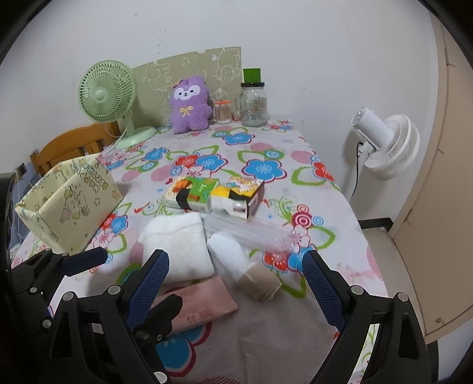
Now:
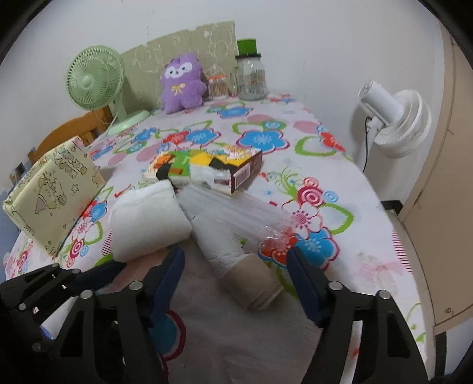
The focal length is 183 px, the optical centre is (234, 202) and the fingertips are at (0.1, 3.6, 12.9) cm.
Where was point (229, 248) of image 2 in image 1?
[241, 258]
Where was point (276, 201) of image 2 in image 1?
[275, 224]
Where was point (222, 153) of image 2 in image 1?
[235, 185]
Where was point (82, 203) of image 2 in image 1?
[103, 215]
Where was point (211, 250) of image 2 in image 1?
[229, 260]
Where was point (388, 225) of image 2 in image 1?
[364, 242]
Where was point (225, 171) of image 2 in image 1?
[242, 201]
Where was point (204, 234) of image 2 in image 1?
[222, 248]
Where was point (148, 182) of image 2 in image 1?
[167, 203]
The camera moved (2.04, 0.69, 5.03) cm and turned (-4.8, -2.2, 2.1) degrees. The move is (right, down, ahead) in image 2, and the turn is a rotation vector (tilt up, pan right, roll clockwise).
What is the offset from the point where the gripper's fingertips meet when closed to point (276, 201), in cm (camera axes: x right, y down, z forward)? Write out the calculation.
Match in image 1: (275, 224)
Lens distortion: small
With the camera's turn undone = (275, 224) rotated by (4.8, 2.2, -2.1) degrees = (283, 207)
Disparity in x = 283 - 276 = 7 px, too small to triangulate
Depth by eye ~ 17.4 cm
Right of the camera = (x - centre x) * depth / focal length = (276 - 234) * 17.4 / 183 = 4.0 cm
Down from the camera = (y - centre y) * depth / focal length = (201 - 202) * 17.4 / 183 = -0.1 cm
Offset = (right, down, depth) - fingertips = (4.0, -0.1, 17.4) - (0.1, 3.6, 12.9) = (3.9, -3.7, 4.5) cm
Between the fingers? no
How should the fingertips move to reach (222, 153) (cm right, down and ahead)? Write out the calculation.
Match in image 1: (235, 185)
Lens distortion: small
With the camera's turn undone = (235, 185) rotated by (4.8, 2.2, -2.1) degrees = (241, 169)
Disparity in x = 241 - 222 = 19 px
Pixels from centre = 241 - 234 = 7 px
Depth = (focal length * move right - pixels from centre * move ahead) / disparity = (183 * 2.04 - 7 * 5.03) / 19 = (373.32 - 35.21) / 19 = 338.11 / 19 = 17.8 cm
Right of the camera = (x - centre x) * depth / focal length = (222 - 234) * 17.8 / 183 = -1.2 cm
Down from the camera = (y - centre y) * depth / focal length = (153 - 202) * 17.8 / 183 = -4.8 cm
Offset = (right, down, depth) - fingertips = (-1.2, -4.8, 17.8) - (0.1, 3.6, 12.9) = (-1.3, -8.4, 4.9) cm
Between the fingers? no
